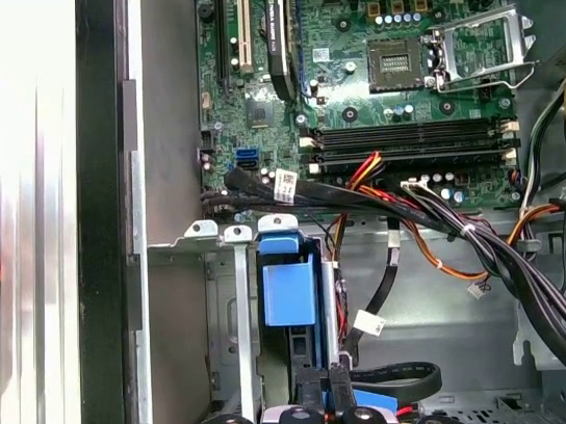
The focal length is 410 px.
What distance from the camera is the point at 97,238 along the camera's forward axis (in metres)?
0.171

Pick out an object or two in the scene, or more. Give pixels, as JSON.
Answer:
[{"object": "plug", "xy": [378, 401]}]

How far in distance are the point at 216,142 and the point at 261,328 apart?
190 mm

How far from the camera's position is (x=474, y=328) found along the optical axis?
1.022 feet

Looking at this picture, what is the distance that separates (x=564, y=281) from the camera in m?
0.224

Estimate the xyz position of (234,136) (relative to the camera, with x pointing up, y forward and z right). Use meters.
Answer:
(0.059, 0.330, -0.038)

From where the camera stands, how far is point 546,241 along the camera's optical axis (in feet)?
0.884

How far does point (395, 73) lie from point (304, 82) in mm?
72

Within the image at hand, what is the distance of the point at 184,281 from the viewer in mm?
286

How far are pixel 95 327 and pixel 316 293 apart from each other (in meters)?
0.093

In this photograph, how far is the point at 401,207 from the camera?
25.3 cm

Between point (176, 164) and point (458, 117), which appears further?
point (458, 117)

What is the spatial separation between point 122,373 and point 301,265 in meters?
0.085

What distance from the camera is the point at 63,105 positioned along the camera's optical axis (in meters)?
0.372

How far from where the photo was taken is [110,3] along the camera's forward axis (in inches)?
7.19

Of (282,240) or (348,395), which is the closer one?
(348,395)

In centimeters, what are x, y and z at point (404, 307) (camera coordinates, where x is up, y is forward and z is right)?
(-7.5, 31.9, 9.5)
